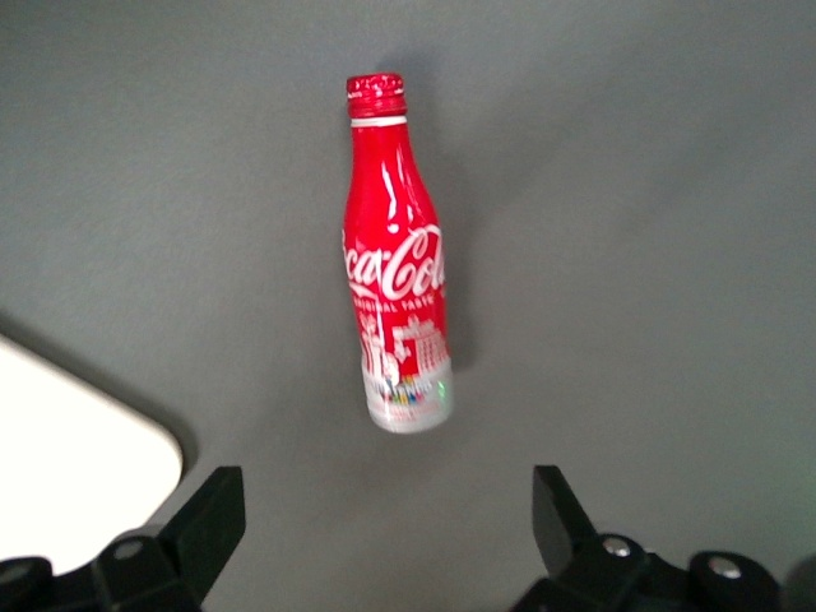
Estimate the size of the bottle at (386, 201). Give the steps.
Physical span ≈ 18.2 cm
Opposite edges: (371, 74), (415, 431)
Span in pixels = sqrt((415 - 371)^2 + (431 - 74)^2) = 360 px
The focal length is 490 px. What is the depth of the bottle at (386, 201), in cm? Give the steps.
Depth = focal length * physical span / span in pixels = 490 * 18.2 / 360 = 24.8 cm
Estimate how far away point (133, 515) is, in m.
0.33
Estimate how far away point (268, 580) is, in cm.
37.4
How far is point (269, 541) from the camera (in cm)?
35.9
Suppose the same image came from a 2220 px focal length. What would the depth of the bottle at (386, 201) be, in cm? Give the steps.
Depth = focal length * physical span / span in pixels = 2220 * 18.2 / 360 = 112.2 cm
